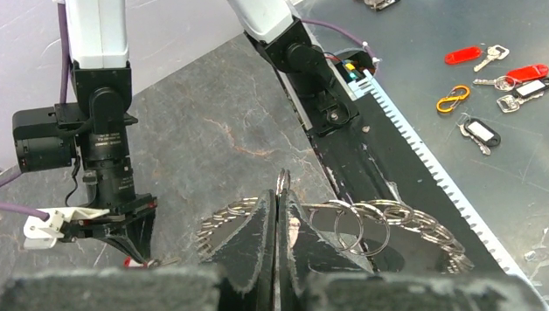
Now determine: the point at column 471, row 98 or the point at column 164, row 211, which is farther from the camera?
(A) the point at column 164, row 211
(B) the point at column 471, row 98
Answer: A
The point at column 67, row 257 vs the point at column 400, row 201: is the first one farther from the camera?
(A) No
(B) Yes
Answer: B
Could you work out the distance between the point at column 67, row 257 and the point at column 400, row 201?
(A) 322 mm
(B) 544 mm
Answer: B
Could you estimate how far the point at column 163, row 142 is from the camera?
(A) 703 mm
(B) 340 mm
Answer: A
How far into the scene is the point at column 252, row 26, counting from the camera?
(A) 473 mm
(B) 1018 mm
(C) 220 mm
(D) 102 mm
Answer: A
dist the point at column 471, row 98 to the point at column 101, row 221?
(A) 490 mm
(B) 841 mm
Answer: A
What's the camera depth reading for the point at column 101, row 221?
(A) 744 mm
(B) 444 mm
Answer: B
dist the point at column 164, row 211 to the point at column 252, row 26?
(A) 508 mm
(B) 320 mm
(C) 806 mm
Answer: B
